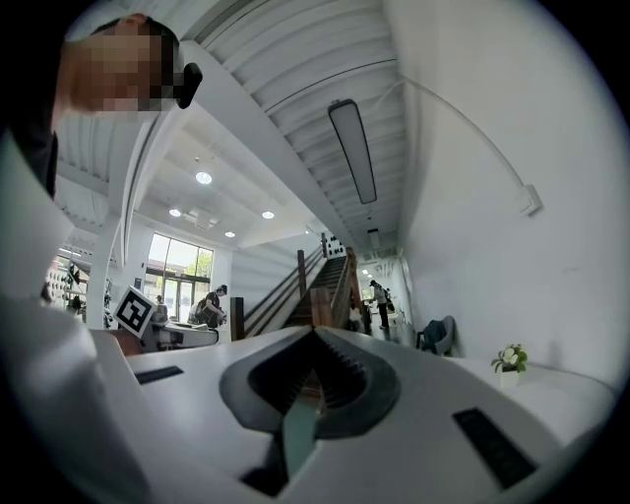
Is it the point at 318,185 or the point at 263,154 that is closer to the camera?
the point at 263,154

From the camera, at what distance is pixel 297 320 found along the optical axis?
296.7 centimetres

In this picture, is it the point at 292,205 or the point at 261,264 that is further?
the point at 292,205

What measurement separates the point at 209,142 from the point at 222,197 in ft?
8.03

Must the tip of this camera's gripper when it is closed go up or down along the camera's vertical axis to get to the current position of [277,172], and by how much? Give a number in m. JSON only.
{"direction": "up", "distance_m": 0.837}

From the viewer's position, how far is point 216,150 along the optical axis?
3549mm

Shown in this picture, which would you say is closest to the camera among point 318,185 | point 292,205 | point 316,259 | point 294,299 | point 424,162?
point 424,162

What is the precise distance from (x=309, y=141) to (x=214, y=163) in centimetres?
473.1

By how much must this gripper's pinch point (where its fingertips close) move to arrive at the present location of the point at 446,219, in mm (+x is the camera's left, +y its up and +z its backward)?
(-1084, 331, -881)

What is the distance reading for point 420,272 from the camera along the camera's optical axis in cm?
213.0

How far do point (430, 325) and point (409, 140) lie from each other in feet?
6.57

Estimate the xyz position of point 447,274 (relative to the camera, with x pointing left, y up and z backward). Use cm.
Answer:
(-126.6, -21.2, -115.8)

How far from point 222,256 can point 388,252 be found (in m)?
8.31

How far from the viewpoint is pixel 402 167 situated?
5.400 ft

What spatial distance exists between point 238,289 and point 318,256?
12.035 feet

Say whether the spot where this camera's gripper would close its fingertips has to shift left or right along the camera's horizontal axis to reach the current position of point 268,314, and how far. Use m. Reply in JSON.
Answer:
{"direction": "left", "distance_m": 0.934}

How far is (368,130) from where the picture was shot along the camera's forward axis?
1.17 m

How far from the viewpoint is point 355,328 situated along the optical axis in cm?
247.8

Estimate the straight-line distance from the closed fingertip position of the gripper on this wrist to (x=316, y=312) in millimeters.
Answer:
1431

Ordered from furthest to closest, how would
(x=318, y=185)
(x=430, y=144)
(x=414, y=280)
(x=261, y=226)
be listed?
(x=261, y=226) → (x=414, y=280) → (x=318, y=185) → (x=430, y=144)

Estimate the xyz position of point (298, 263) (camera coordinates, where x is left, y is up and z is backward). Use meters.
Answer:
(0.512, -0.311, -4.120)

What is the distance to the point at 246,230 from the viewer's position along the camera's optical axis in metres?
7.44

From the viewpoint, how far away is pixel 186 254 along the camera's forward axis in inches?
241.60

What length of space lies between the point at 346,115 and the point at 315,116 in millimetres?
438

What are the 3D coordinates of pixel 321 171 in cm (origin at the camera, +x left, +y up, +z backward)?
(-5.4, 99.1, -168.9)

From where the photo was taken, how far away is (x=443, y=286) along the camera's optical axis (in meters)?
1.29

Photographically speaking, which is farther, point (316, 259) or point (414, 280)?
point (316, 259)
